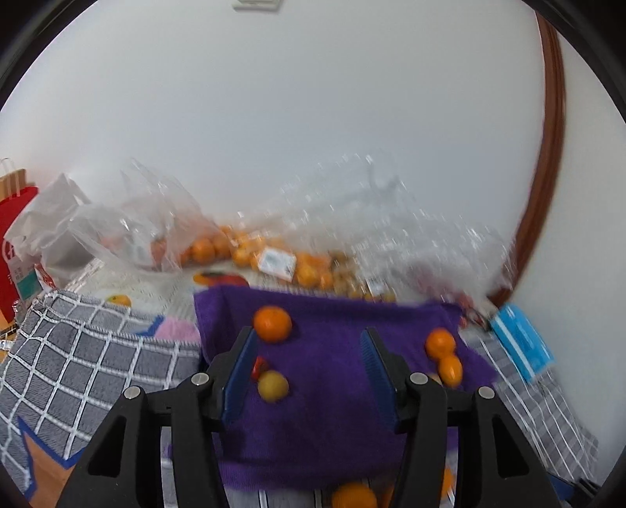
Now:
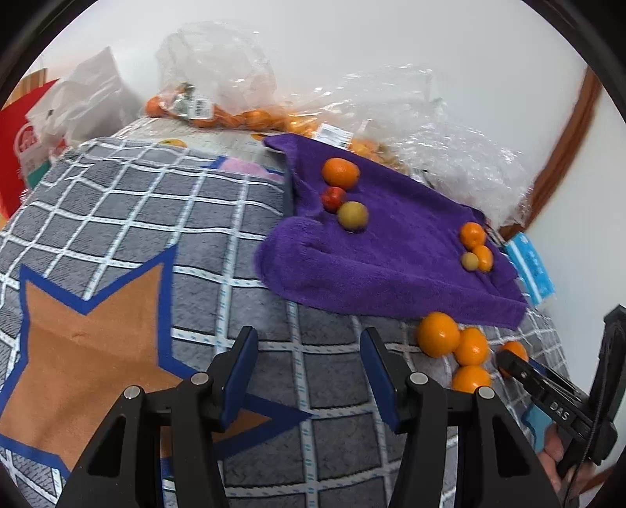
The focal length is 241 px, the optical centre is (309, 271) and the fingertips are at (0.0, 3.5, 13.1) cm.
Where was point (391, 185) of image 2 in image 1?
[339, 313]
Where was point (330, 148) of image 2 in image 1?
[261, 294]
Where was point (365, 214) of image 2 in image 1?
[285, 384]
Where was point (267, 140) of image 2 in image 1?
[194, 299]
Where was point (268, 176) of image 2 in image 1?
[199, 339]
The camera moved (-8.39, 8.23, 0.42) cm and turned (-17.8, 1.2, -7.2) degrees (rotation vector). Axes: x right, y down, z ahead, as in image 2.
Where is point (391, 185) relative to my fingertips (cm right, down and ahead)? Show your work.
In image 1: (339, 313)
Lens distortion: too large to triangulate
Depth ≈ 30.5 cm
Right of the camera ≈ 11.4 cm
Down from the camera ≈ -12.0 cm
Offset = (right, down, depth) - fingertips = (11.4, -12.0, 30.5) - (0.0, 3.5, 13.1) = (11.4, -15.5, 17.4) cm
Would closing now pinch that exact spot? no
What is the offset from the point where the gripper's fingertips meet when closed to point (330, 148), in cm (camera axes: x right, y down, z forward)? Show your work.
In image 1: (261, 294)
Lens distortion: small
Corrected for the turn = (261, 294) rotated by (17.8, -1.2, 7.2) degrees = (257, 212)
Disparity in x = 257 - 330 = -73 px
Pixels from centre = 257 - 309 = -52 px
Depth = (focal length × move right - pixels from centre × move ahead) / disparity = (241 × (-8.39) - (-52) × 0.42) / (-73) = (-2021.99 - (-21.84)) / (-73) = -2000.15 / (-73) = 27.4 cm
Right of the camera ≈ 2.6 cm
Down from the camera ≈ -15.5 cm
Offset = (right, down, depth) - fingertips = (2.6, -15.5, 27.4) - (0.0, 3.5, 13.1) = (2.6, -19.0, 14.3) cm
Would closing now pinch that exact spot? no
